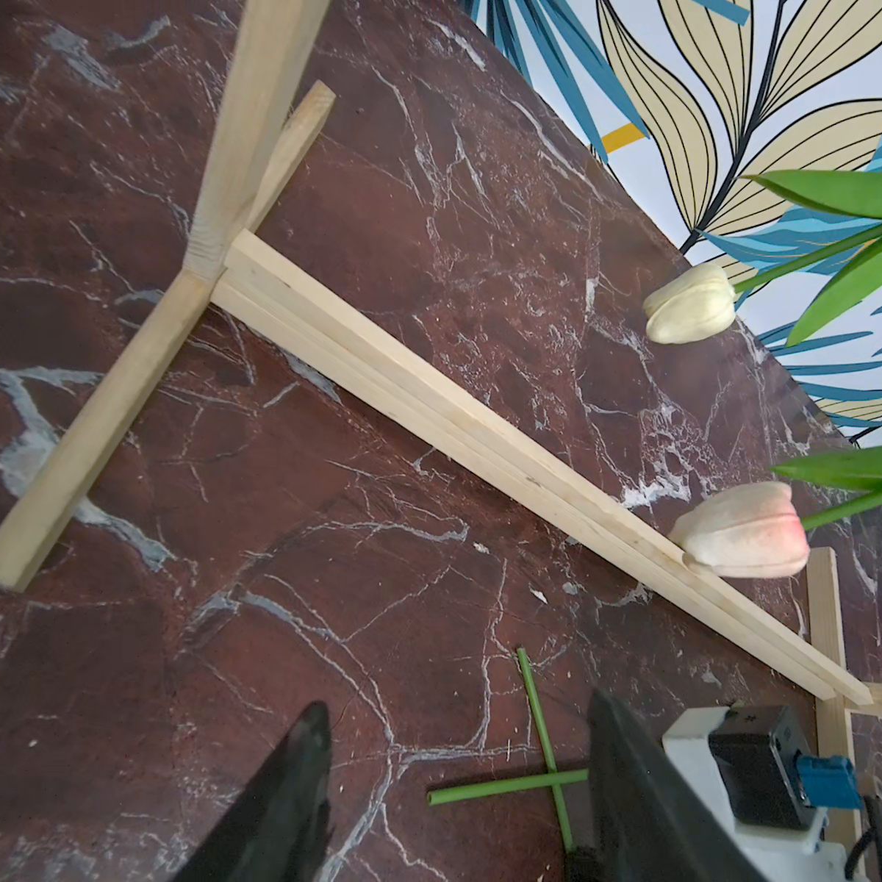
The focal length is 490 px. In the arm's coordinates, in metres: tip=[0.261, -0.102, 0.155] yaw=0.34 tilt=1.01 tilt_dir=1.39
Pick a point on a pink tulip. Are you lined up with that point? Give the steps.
Pink tulip: at (731, 522)
Where the gripper would land if lowered straight down: (245, 674)
Offset right in the picture: about 0.179 m
Offset up in the picture: about 0.061 m
Picture right, in the arm's axes = (cos(yaw), sin(yaw)) = (cos(0.34), sin(0.34)) = (0.943, 0.333)
Picture up, in the arm's axes = (-sin(yaw), cos(yaw)) = (-0.333, 0.943)
Move = offset right * picture right + offset up * picture up = 0.179 * (0.943, 0.333) + 0.061 * (-0.333, 0.943) = (0.148, 0.117) m
Target = tip + move = (0.261, -0.102) + (0.148, 0.117) = (0.409, 0.015) m
Distance to move = sqrt(0.148^2 + 0.117^2) = 0.189 m
Lined up (within 0.02 m)? 0.189 >= 0.02, so no
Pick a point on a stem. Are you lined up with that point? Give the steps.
Stem: at (452, 794)
Where the gripper would land if lowered straight down: (245, 674)
Offset right in the picture: about 0.102 m
Offset up in the picture: about -0.054 m
Picture right, in the arm's axes = (cos(yaw), sin(yaw)) = (cos(0.34), sin(0.34)) = (0.943, 0.333)
Picture up, in the arm's axes = (-sin(yaw), cos(yaw)) = (-0.333, 0.943)
Move = offset right * picture right + offset up * picture up = 0.102 * (0.943, 0.333) + (-0.054) * (-0.333, 0.943) = (0.114, -0.017) m
Target = tip + move = (0.261, -0.102) + (0.114, -0.017) = (0.375, -0.119) m
Distance to move = sqrt(0.114^2 + (-0.017)^2) = 0.115 m
Lined up (within 0.02 m)? 0.115 >= 0.02, so no
